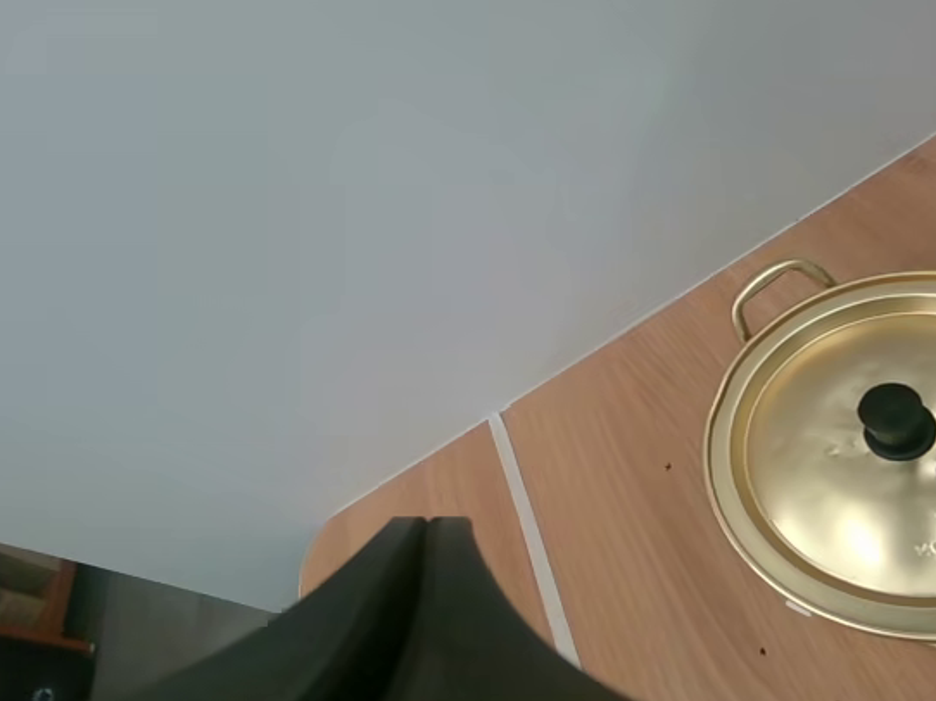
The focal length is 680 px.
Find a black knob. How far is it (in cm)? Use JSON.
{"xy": [900, 429], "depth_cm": 26.9}
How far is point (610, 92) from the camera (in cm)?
36.4
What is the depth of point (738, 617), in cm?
35.8
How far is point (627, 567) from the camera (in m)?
0.408
